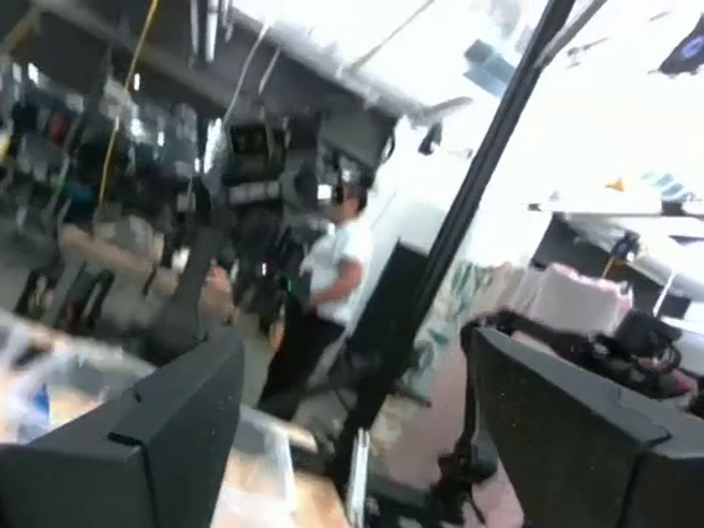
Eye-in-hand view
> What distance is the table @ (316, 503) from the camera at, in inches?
Estimated at 29.8 inches.
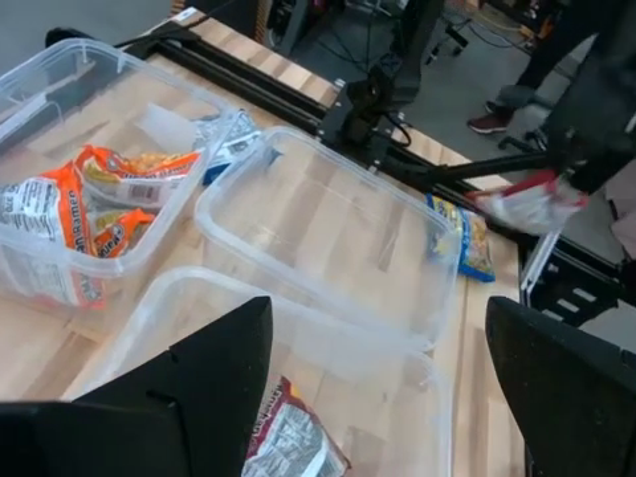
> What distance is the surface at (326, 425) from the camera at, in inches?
Estimated at 18.0 inches.
